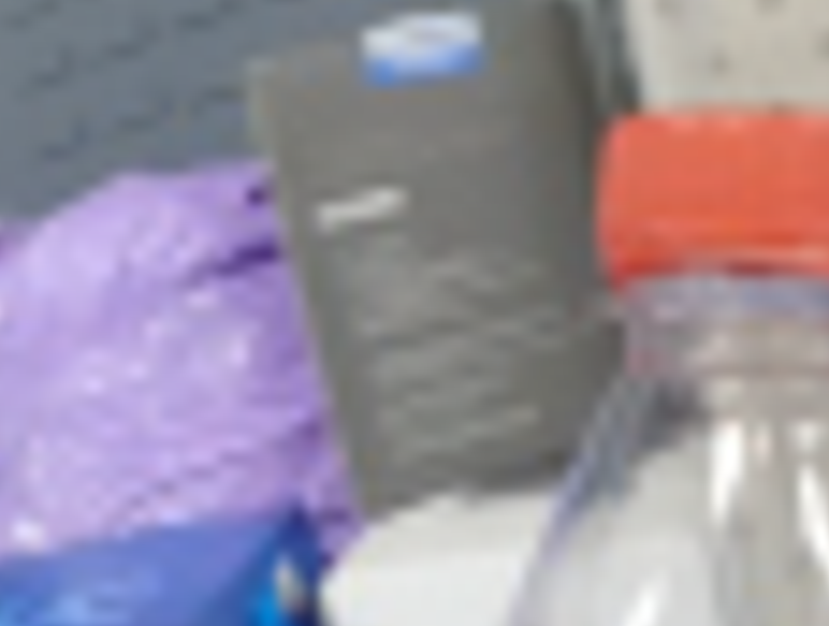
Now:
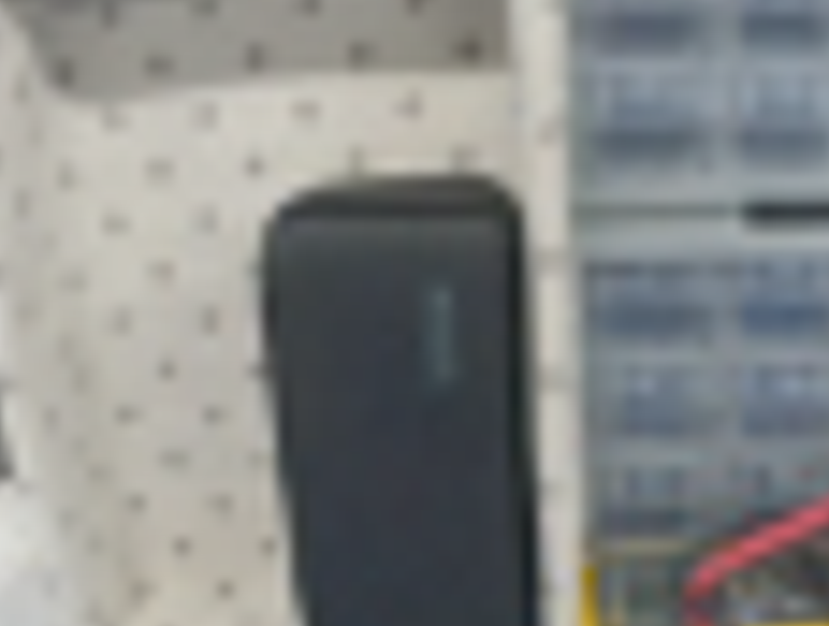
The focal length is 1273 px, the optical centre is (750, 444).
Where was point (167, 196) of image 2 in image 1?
out of view
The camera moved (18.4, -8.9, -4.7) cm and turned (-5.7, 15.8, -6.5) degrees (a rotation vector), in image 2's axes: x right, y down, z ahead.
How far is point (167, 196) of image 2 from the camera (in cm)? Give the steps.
In image 1: out of view, so can't triangulate
Estimated depth ≈ 52.4 cm
